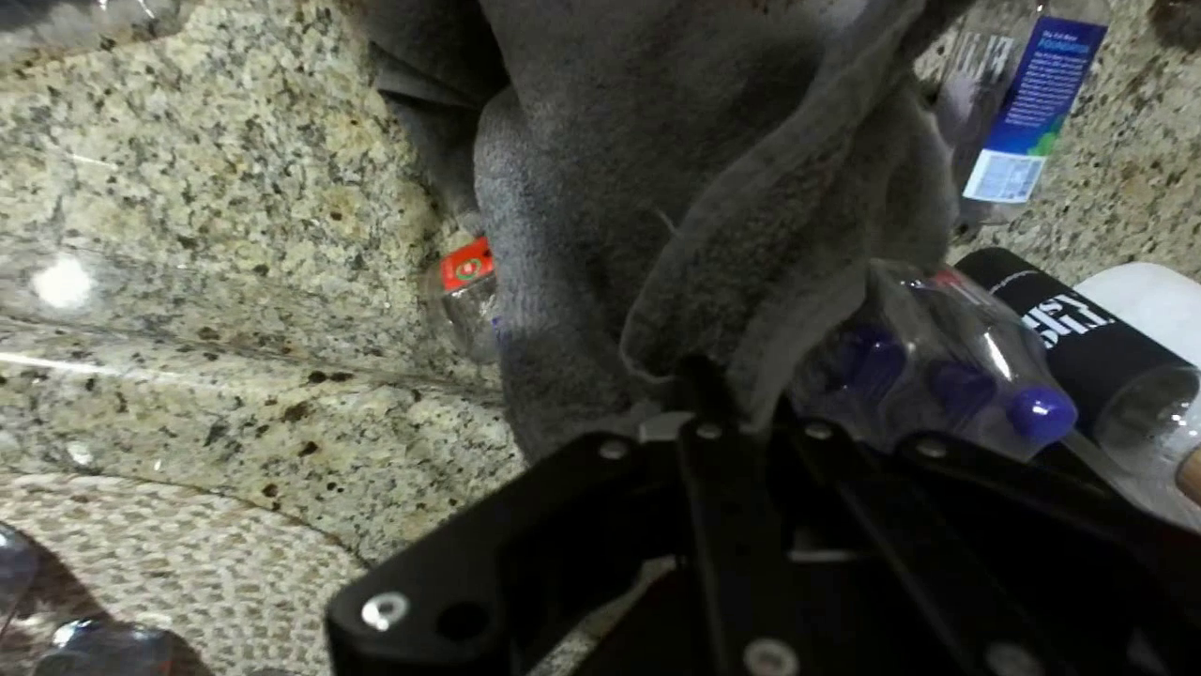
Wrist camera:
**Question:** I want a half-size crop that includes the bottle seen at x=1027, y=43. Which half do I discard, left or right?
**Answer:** left

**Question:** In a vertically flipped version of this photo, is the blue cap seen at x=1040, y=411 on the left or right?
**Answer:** right

